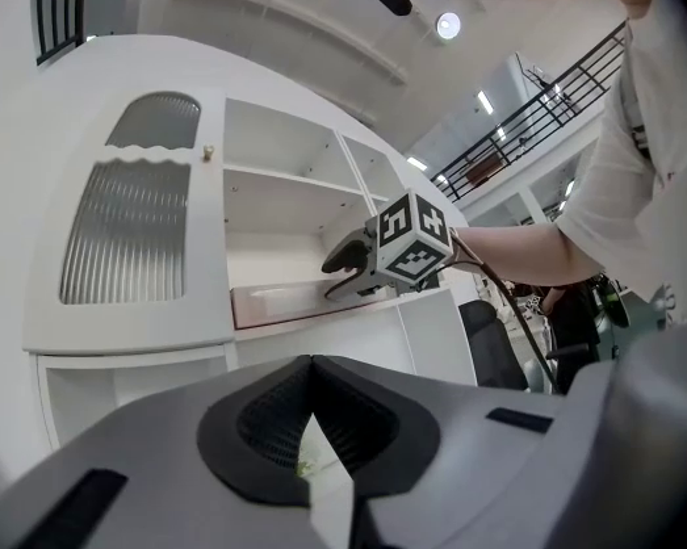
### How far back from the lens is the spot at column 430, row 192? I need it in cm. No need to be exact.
I'd say 176 centimeters.

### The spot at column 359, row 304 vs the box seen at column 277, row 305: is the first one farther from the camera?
yep

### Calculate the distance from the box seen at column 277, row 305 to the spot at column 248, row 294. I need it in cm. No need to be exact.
About 5 centimeters.

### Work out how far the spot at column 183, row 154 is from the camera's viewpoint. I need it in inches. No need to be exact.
The depth is 9 inches.

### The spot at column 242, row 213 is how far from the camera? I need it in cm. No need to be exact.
It's about 44 centimeters away.

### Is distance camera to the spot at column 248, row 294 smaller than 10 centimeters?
nope

